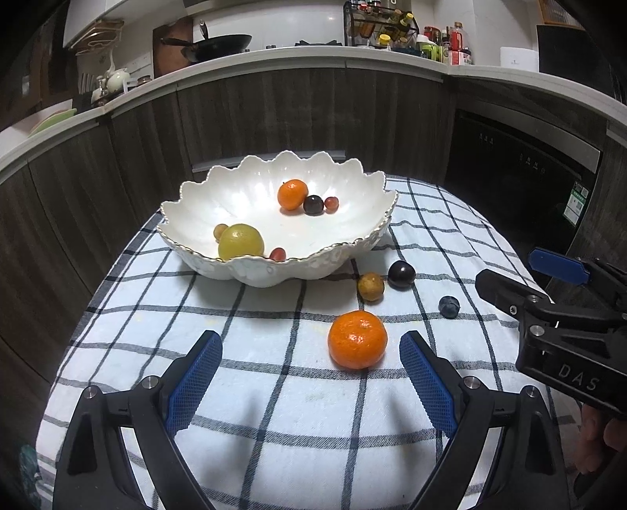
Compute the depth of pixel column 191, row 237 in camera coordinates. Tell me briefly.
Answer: 0.267 meters or so.
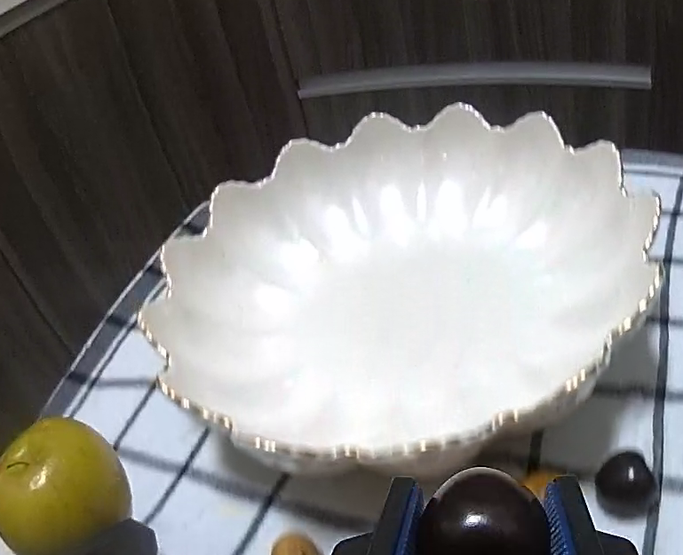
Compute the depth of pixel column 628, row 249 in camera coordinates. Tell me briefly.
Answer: 0.250 meters or so.
